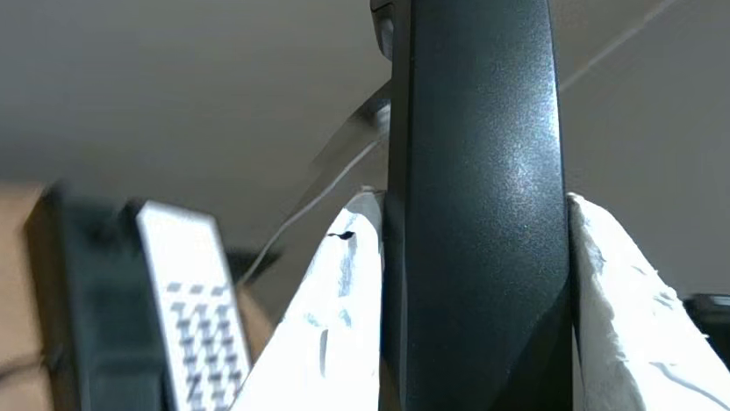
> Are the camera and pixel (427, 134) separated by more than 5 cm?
yes
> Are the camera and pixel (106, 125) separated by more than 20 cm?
yes
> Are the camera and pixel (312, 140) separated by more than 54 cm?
yes
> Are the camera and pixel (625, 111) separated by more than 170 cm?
no
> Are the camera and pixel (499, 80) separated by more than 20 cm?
no
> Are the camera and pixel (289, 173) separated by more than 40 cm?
yes
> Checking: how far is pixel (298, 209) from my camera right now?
90.4 cm
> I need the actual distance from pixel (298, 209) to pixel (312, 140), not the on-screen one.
16.4 cm
